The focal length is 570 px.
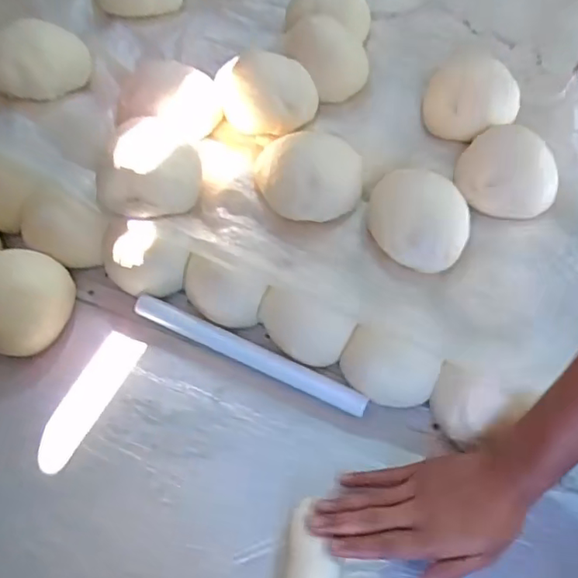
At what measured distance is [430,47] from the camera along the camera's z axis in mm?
721

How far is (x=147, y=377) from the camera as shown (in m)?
0.56

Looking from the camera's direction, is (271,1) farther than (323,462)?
Yes

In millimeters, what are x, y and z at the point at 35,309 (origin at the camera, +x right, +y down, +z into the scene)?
(-247, 22, 581)

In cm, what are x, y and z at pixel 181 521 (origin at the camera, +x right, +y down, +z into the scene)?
(-9.3, 20.2, 48.4)

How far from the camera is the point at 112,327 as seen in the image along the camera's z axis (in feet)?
1.92

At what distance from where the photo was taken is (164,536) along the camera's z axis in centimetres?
47.9

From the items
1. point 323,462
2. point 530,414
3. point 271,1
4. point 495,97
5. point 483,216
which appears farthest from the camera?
point 271,1

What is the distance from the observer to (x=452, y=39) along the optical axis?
0.72 meters

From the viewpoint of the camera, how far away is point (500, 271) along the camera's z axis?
541 millimetres

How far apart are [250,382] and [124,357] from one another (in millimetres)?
128

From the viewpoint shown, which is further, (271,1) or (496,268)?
(271,1)

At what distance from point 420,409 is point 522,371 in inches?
4.00

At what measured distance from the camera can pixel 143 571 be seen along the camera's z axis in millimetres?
465

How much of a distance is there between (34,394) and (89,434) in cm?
7.1

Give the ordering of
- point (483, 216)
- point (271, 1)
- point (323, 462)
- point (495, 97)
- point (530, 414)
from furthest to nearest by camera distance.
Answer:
point (271, 1) > point (495, 97) > point (483, 216) > point (323, 462) > point (530, 414)

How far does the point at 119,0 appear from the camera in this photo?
0.77m

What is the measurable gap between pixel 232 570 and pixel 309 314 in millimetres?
232

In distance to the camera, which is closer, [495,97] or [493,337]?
[493,337]

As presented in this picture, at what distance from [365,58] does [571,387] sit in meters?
0.47

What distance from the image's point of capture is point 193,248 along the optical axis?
561 millimetres

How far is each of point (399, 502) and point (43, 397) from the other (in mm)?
346

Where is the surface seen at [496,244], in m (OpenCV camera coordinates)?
(0.210, -0.045, 0.563)
